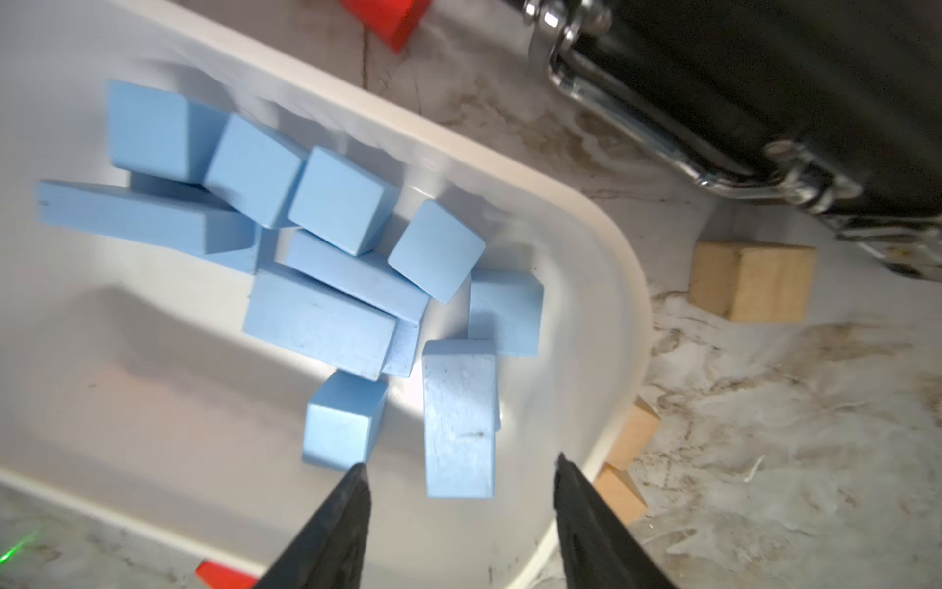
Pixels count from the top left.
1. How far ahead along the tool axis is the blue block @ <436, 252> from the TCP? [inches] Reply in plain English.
Along the gripper's pointing direction, the blue block @ <436, 252> lies ahead of the fingertips by 2.5 in.
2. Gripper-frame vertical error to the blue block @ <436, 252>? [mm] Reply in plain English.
The TCP, moving up or down in the gripper frame to center on the blue block @ <436, 252>, needs to go 42 mm up.
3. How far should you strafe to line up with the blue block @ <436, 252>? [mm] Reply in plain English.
Compared with the fingertips, the blue block @ <436, 252> sits off to the side by 12 mm left.
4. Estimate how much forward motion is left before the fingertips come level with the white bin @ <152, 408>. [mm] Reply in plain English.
Depth-wise, along the approach, the white bin @ <152, 408> lies in front of the fingers by 53 mm.
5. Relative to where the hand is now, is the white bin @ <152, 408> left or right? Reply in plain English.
In the photo, the white bin @ <152, 408> is found to the left of the gripper.
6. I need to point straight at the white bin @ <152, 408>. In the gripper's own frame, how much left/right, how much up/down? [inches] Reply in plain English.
The alignment correction needed for the white bin @ <152, 408> in gripper coordinates is 5.9 in left and 1.1 in down.
